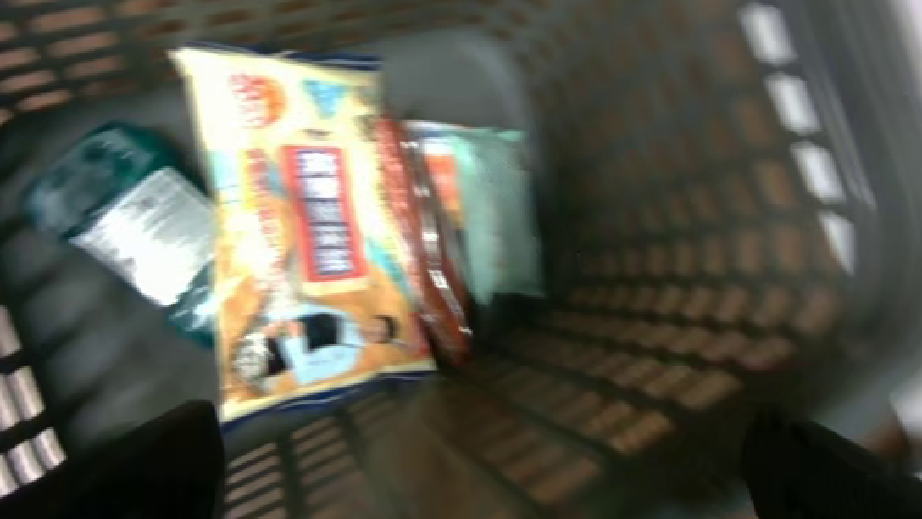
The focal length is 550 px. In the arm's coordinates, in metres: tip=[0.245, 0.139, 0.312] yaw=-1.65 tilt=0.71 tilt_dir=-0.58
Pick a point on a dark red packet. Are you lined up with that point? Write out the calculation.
Dark red packet: pixel (439, 279)
Spot straight below the gripper: (317, 357)
Error right in the picture ≈ 0.077 m
Error up in the picture ≈ 0.047 m
Picture right, in the arm's axes = (cos(yaw), sin(yaw)) = (cos(-1.65), sin(-1.65)) = (-0.079, -0.997)
Picture up, in the arm's axes = (-sin(yaw), cos(yaw)) = (0.997, -0.079)
Move = error right × picture right + error up × picture up = 0.077 × (-0.079, -0.997) + 0.047 × (0.997, -0.079) = (0.041, -0.080) m
Goal = tip + move = (0.245, 0.139) + (0.041, -0.080) = (0.286, 0.059) m
Length of the move = √(0.041² + (-0.080)²) = 0.090 m
Lined up (within 0.02 m)? 0.090 ≥ 0.02, so no
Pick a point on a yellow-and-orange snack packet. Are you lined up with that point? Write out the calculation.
Yellow-and-orange snack packet: pixel (309, 229)
Spot straight below the gripper: (317, 357)
Error right in the picture ≈ -0.008 m
Error up in the picture ≈ 0.073 m
Picture right, in the arm's axes = (cos(yaw), sin(yaw)) = (cos(-1.65), sin(-1.65)) = (-0.079, -0.997)
Picture up, in the arm's axes = (-sin(yaw), cos(yaw)) = (0.997, -0.079)
Move = error right × picture right + error up × picture up = -0.008 × (-0.079, -0.997) + 0.073 × (0.997, -0.079) = (0.073, 0.002) m
Goal = tip + move = (0.245, 0.139) + (0.073, 0.002) = (0.318, 0.141) m
Length of the move = √(0.073² + 0.002²) = 0.073 m
Lined up (within 0.02 m)? 0.073 ≥ 0.02, so no
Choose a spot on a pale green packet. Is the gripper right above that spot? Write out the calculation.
Pale green packet: pixel (500, 211)
Spot straight below the gripper: (317, 357)
Error right in the picture ≈ 0.124 m
Error up in the picture ≈ 0.098 m
Picture right, in the arm's axes = (cos(yaw), sin(yaw)) = (cos(-1.65), sin(-1.65)) = (-0.079, -0.997)
Picture up, in the arm's axes = (-sin(yaw), cos(yaw)) = (0.997, -0.079)
Move = error right × picture right + error up × picture up = 0.124 × (-0.079, -0.997) + 0.098 × (0.997, -0.079) = (0.088, -0.131) m
Goal = tip + move = (0.245, 0.139) + (0.088, -0.131) = (0.333, 0.008) m
Length of the move = √(0.088² + (-0.131)²) = 0.158 m
Lined up (within 0.02 m)? 0.158 ≥ 0.02, so no
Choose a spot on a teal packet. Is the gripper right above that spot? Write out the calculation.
Teal packet: pixel (111, 211)
Spot straight below the gripper: (317, 357)
Error right in the picture ≈ -0.115 m
Error up in the picture ≈ 0.080 m
Picture right, in the arm's axes = (cos(yaw), sin(yaw)) = (cos(-1.65), sin(-1.65)) = (-0.079, -0.997)
Picture up, in the arm's axes = (-sin(yaw), cos(yaw)) = (0.997, -0.079)
Move = error right × picture right + error up × picture up = -0.115 × (-0.079, -0.997) + 0.080 × (0.997, -0.079) = (0.089, 0.108) m
Goal = tip + move = (0.245, 0.139) + (0.089, 0.108) = (0.334, 0.247) m
Length of the move = √(0.089² + 0.108²) = 0.140 m
Lined up (within 0.02 m)? 0.140 ≥ 0.02, so no
